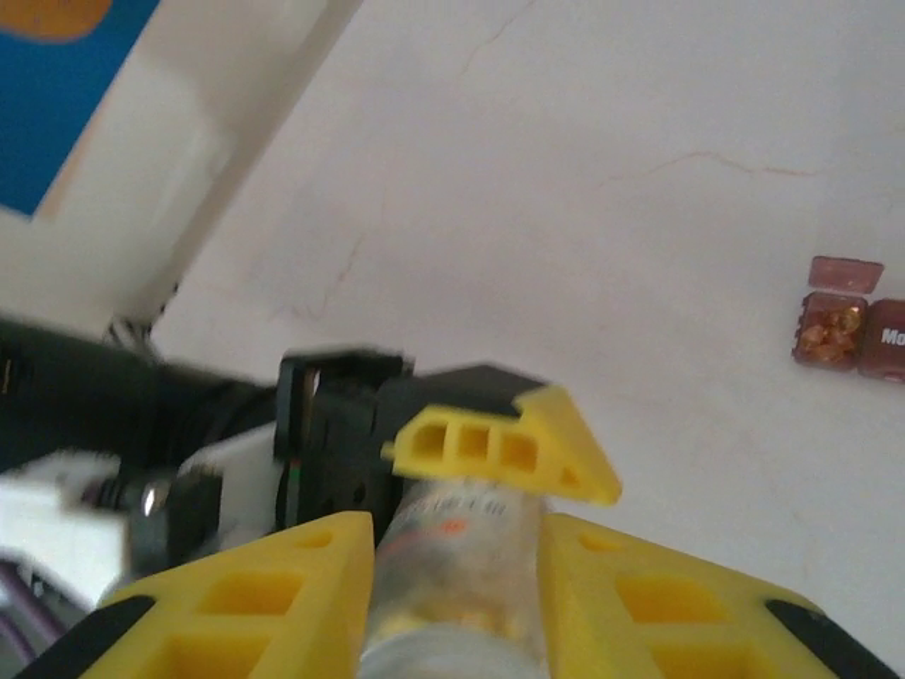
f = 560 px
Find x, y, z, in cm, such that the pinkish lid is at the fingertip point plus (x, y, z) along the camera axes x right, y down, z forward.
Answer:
(18.6, -6.5, 16.6)
